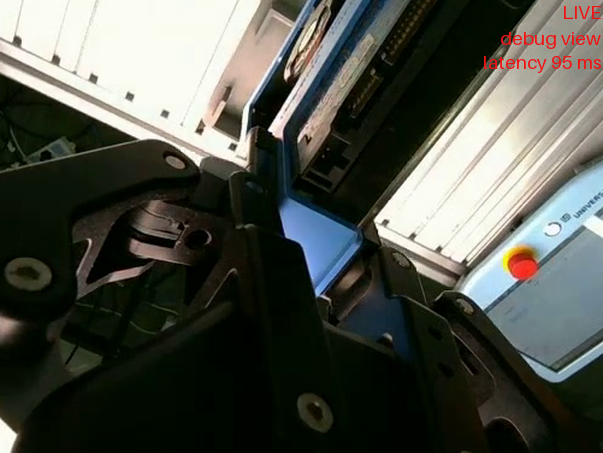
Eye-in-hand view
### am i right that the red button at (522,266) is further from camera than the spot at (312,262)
Yes.

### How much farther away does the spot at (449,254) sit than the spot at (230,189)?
Approximately 48.4 centimeters.

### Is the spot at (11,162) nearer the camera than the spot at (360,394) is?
No.

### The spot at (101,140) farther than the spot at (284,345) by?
About 130.4 centimeters further away.

